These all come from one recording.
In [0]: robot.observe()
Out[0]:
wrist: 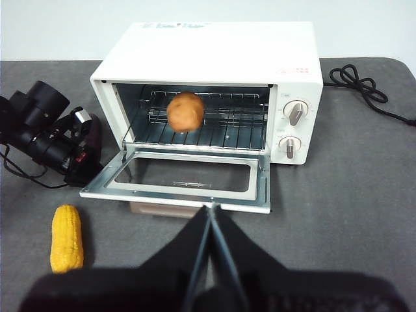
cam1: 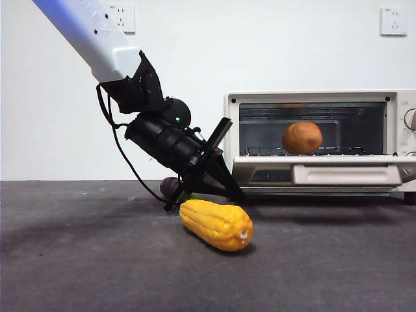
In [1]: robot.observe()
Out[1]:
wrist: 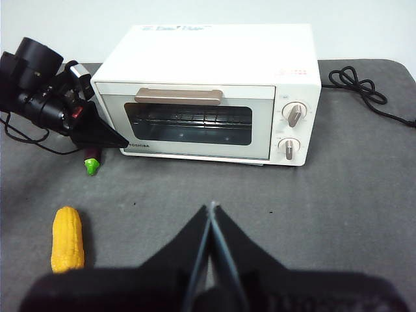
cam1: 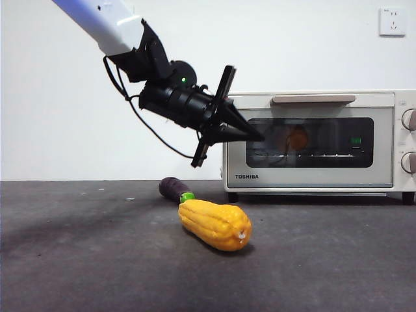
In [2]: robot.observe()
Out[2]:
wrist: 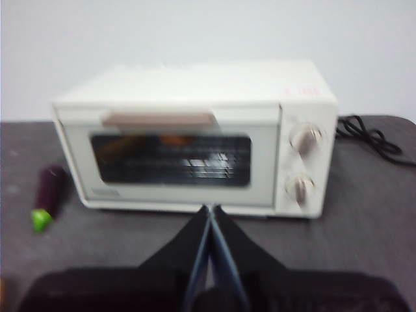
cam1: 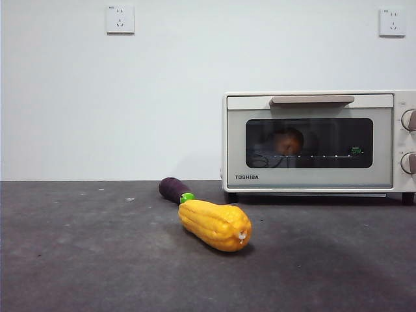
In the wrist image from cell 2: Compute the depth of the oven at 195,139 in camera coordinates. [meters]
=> 0.383 m.
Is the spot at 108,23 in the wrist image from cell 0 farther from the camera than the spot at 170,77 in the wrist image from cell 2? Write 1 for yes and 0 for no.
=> 1
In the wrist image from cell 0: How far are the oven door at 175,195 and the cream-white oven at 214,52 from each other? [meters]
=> 0.249 m.
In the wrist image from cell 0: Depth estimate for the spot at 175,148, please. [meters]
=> 0.567 m.
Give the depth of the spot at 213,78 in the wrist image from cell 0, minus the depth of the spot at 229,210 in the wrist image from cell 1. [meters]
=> -0.077 m.
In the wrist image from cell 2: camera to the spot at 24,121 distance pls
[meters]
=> 0.862 m.
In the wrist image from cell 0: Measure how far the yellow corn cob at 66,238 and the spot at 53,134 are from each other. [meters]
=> 0.166 m.
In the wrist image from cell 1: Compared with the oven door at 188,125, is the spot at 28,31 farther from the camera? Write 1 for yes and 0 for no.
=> 1
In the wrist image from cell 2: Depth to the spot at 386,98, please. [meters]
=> 0.766 m.
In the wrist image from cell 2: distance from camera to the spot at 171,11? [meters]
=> 0.686 m.
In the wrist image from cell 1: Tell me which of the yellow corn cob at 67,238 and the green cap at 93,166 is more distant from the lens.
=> The green cap.
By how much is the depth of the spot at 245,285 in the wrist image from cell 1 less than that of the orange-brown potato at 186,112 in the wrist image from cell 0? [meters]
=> 0.431 m.
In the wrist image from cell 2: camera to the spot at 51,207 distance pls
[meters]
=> 0.476 m.
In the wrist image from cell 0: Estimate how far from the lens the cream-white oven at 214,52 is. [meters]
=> 0.497 m.
